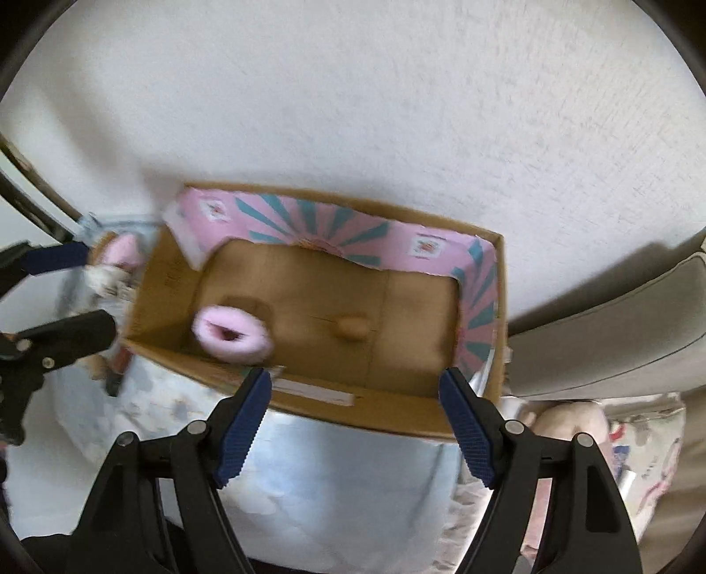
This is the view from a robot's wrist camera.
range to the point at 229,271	27.1 cm
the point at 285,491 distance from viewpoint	22.3 cm
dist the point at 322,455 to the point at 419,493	11.4 cm
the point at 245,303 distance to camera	26.3 cm
